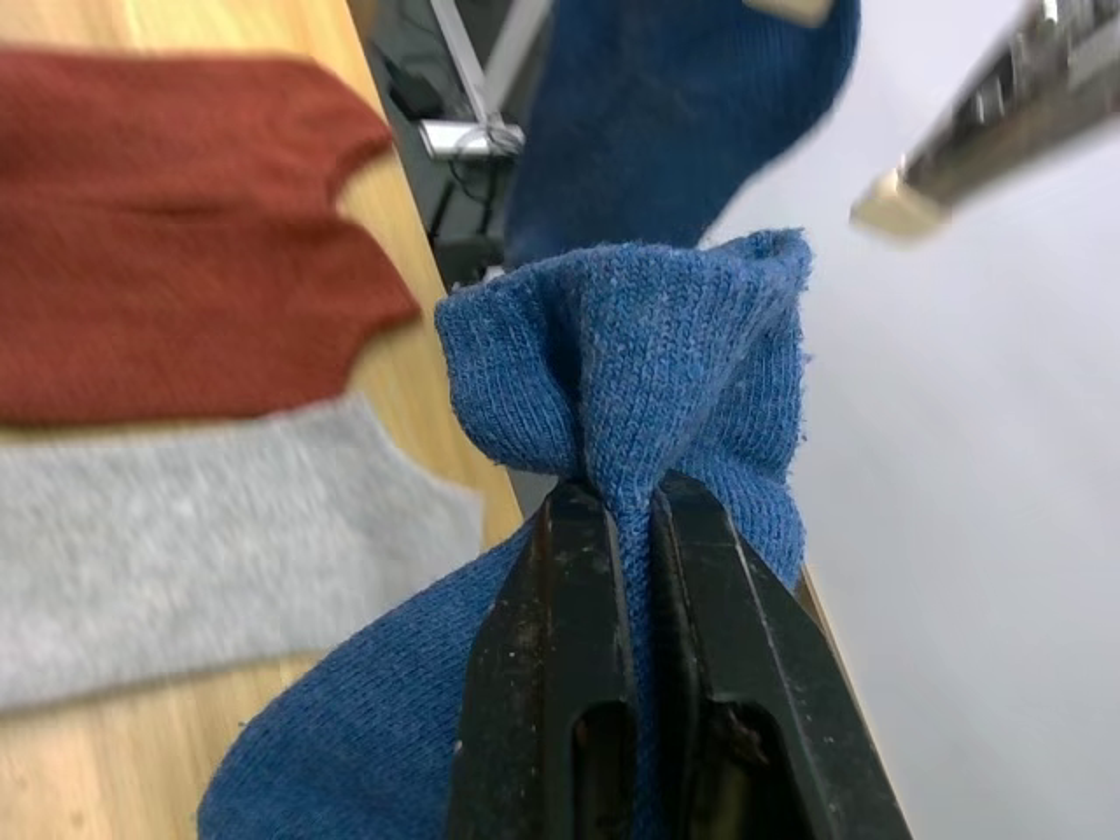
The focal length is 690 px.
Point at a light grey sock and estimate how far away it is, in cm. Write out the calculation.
Position in the image: (184, 552)
Endpoints: (214, 432), (248, 658)
Apparent size = √((248 - 214)² + (658 - 432)²) = 229 px
True size ≈ 8.3 cm
Depth = focal length · true size / apparent size = 690 · 8.3 / 229 = 25.0 cm
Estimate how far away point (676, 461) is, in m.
0.107
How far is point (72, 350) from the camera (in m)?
0.240
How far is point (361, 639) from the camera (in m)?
0.103
